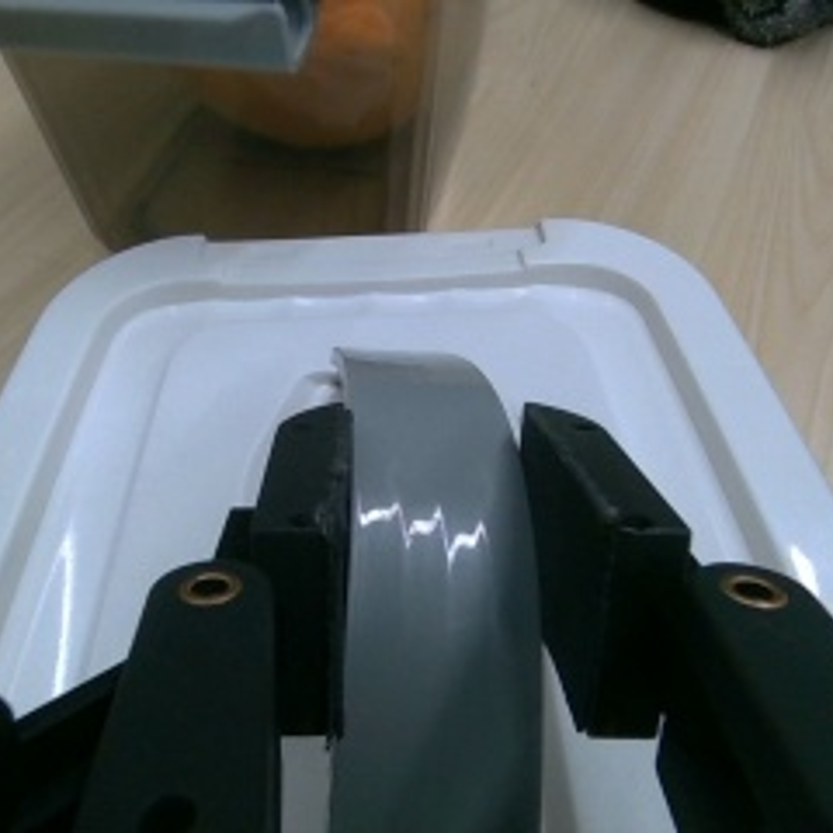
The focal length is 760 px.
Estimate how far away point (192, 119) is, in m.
0.226
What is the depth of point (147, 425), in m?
0.214
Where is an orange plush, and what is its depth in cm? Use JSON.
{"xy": [327, 105], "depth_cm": 21.4}
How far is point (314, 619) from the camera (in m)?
0.075
